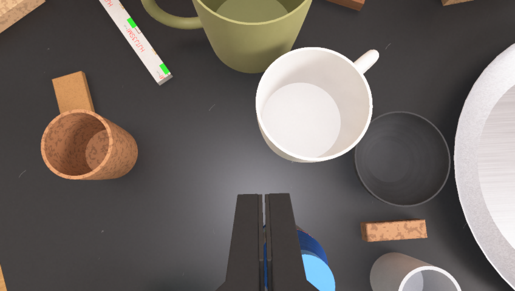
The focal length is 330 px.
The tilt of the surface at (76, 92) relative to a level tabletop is 0 deg.
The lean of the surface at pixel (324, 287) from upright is 90 deg.
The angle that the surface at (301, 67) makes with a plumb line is 4 deg.
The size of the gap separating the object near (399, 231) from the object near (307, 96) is 6.7 centimeters.
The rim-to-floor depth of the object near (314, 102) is 6.3 centimeters.
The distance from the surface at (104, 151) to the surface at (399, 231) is 27.0 centimeters.
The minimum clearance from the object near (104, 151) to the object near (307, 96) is 10.8 centimeters.
